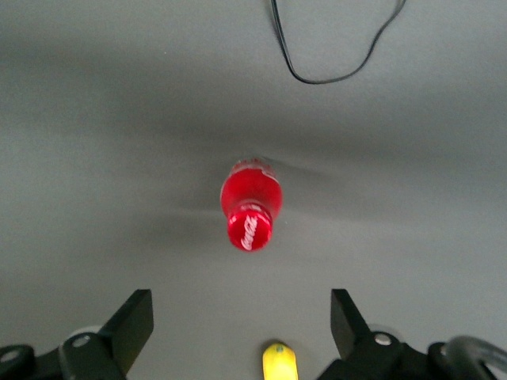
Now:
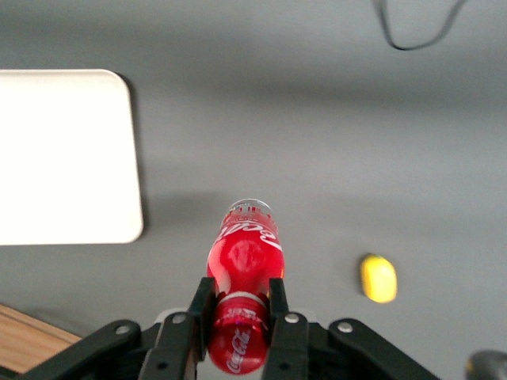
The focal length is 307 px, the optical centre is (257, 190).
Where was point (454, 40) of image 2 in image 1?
[378, 74]
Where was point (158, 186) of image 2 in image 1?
out of view
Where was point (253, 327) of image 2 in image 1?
moved
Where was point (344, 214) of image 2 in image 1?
[239, 290]
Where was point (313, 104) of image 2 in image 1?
[192, 150]
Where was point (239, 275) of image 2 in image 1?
moved
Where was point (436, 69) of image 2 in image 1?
[355, 110]
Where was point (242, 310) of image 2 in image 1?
moved
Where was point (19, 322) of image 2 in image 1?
out of view
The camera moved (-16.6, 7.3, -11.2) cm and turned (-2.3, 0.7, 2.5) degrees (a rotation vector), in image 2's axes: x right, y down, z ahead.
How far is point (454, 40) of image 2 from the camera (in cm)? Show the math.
Same point in image 1: (378, 74)
Lens distortion: small
With the camera's turn undone = (378, 74) rotated by (2.3, -0.7, -2.5) degrees = (370, 55)
Parallax in x = 370 - 454 = -84 px
Pixels from centre = 370 - 257 = 113 px
Depth = (focal length × move right - pixels from centre × move ahead) / parallax = (307 × (-16.6) - 113 × (-11.2)) / (-84) = (-5096.2 - (-1265.6)) / (-84) = -3830.6 / (-84) = 45.6 cm
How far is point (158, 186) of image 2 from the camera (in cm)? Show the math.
Same point in image 1: out of view, so can't triangulate
Depth by eye ≈ 48.4 cm
